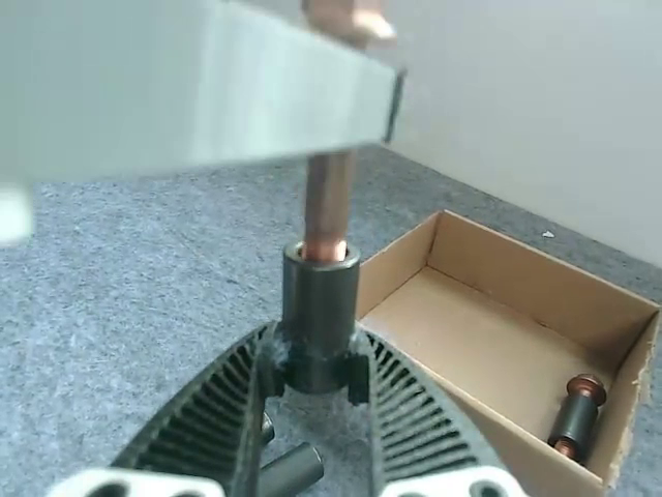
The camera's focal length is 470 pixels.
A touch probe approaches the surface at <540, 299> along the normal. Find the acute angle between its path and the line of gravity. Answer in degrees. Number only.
90
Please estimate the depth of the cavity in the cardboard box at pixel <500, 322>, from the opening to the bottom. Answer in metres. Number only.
0.050
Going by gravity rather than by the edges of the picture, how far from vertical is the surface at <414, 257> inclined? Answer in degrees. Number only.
1
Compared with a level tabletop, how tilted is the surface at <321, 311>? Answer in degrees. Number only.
79
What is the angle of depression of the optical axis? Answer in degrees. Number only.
34
